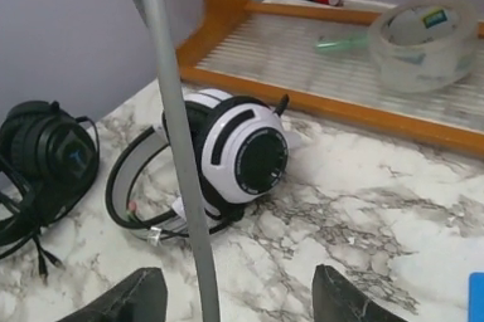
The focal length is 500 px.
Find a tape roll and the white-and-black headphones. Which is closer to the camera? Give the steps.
Tape roll: pixel (421, 43), depth ≈ 53.2 cm
White-and-black headphones: pixel (240, 140), depth ≈ 44.8 cm
Compare the depths: 44.8 < 53.2
Closer to the camera: white-and-black headphones
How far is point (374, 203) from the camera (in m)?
0.463
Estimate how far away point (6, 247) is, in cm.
60.6
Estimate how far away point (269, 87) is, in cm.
60.9
